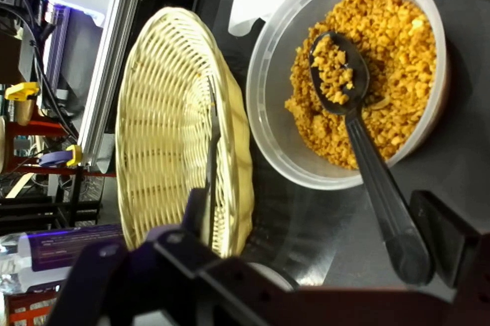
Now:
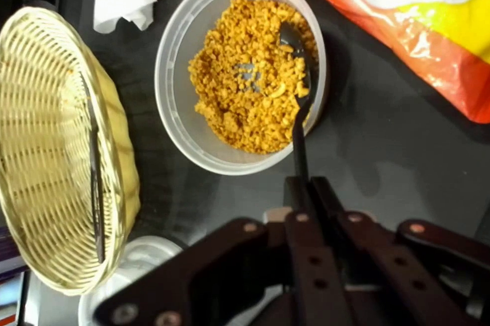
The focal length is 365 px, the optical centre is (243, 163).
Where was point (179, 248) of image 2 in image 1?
[290, 285]
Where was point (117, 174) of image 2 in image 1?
[234, 191]
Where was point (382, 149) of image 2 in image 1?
out of view
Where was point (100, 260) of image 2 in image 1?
hidden
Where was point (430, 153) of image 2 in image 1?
out of view
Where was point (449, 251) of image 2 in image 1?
on the gripper
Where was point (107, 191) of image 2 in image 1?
[218, 205]
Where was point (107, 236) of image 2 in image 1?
hidden
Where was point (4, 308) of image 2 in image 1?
hidden
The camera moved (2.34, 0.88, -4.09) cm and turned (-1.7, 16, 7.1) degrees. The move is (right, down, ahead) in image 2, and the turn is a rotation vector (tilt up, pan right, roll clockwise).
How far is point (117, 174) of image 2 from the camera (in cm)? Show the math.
Match in image 1: (234, 191)
Lens distortion: small
Corrected for the turn = (234, 191) rotated by (1.7, -16, -7.1) degrees = (132, 189)
Shift in x = 132 - 117 = 15 px
Pixels from centre = 132 - 243 = -111 px
Depth = (focal length × move right - pixels from centre × move ahead) / shift = (365 × 2.34 - (-111) × (-4.09)) / 15 = (854.1 - 453.99) / 15 = 400.11 / 15 = 26.7 cm
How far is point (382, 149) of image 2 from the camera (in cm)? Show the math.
Match in image 1: out of view, so can't triangulate
Depth by eye ≈ 21.6 cm
